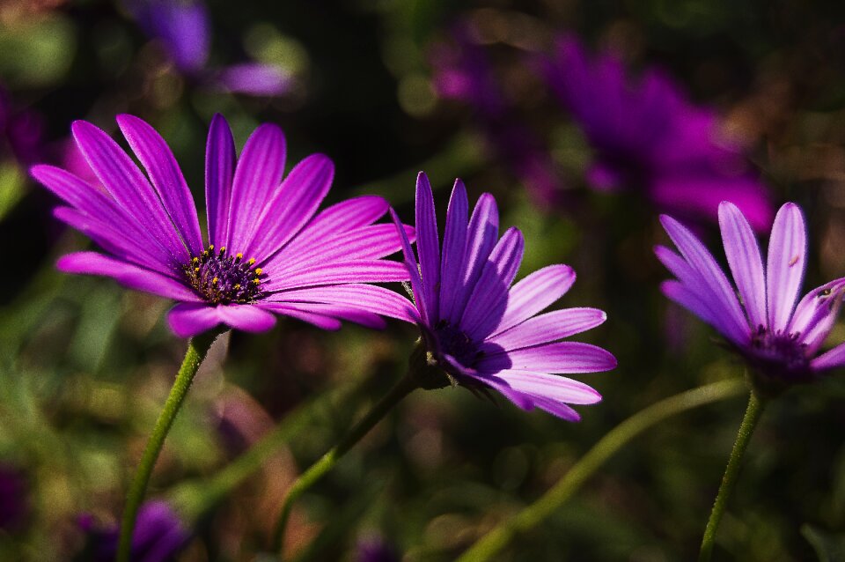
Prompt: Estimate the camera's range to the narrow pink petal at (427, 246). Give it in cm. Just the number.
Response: 22.0

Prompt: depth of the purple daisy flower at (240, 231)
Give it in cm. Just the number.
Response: 24.1

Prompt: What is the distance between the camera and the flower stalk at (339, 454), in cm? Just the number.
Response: 21.5

